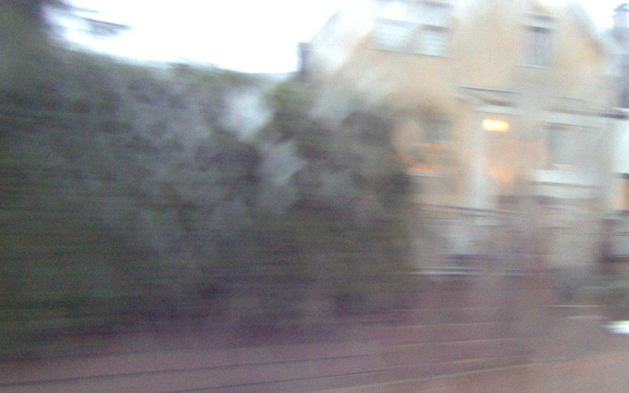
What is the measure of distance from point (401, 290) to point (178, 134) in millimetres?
2302

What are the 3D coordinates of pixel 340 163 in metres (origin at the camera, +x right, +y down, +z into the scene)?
(0.21, -0.26, 4.57)

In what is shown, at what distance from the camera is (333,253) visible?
4.45 meters

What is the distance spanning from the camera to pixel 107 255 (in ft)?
11.9

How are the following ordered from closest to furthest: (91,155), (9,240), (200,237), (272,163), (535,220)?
(9,240) → (91,155) → (200,237) → (272,163) → (535,220)

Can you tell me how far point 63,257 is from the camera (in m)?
3.47

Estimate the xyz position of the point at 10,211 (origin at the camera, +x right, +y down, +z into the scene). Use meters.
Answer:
(-1.74, 0.09, 3.36)

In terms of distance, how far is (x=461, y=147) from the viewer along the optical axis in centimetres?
1291

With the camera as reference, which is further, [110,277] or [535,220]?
[535,220]

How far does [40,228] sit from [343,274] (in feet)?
7.16

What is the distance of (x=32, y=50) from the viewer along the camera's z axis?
139 inches

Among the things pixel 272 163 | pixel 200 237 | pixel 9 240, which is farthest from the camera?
pixel 272 163

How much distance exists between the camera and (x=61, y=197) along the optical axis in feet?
11.4

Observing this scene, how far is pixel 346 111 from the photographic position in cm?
481

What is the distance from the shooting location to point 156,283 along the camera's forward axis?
3.79m

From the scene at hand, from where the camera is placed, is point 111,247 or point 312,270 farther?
point 312,270

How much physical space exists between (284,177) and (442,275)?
200 centimetres

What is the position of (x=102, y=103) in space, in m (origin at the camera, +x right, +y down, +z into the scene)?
(-1.33, -0.56, 3.69)

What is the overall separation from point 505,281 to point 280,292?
2728 millimetres

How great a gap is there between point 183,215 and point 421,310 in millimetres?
2513

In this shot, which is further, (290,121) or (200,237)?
(290,121)

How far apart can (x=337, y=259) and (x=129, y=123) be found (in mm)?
1821

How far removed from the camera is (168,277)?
3.78m
